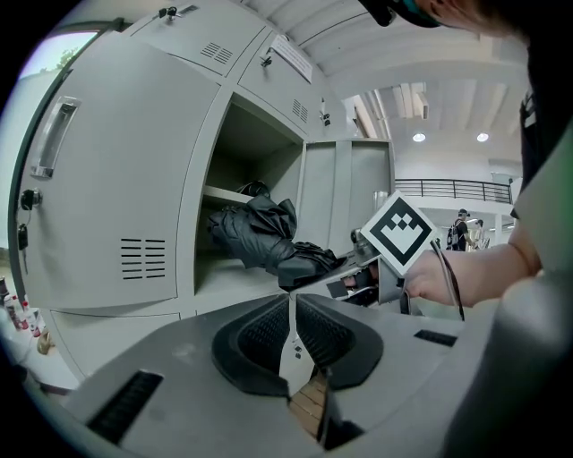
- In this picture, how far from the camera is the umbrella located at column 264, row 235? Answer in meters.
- ~0.211 m
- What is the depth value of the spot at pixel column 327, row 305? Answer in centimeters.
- ~8.0 cm
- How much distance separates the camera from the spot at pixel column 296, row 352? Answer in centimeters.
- ~40.0 cm
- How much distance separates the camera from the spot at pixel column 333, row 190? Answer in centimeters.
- ~34.0 cm
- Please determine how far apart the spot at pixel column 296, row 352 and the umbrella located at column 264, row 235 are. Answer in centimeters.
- ~50.0 cm
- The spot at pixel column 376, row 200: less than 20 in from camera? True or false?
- True
